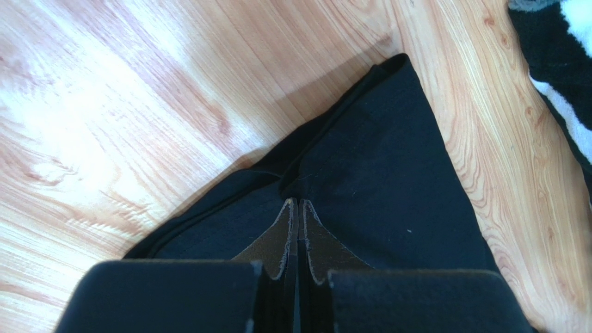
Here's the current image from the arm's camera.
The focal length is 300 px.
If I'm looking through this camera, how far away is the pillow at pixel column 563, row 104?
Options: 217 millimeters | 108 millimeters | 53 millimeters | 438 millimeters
217 millimeters
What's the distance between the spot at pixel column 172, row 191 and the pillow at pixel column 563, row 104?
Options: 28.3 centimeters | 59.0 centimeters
28.3 centimeters
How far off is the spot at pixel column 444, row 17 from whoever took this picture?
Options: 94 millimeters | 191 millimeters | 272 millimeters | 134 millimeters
191 millimeters
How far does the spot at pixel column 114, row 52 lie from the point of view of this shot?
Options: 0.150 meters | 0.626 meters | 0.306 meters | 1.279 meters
0.150 meters
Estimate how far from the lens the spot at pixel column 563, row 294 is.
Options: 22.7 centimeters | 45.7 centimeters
45.7 centimeters
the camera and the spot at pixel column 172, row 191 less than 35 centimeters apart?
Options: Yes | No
Yes
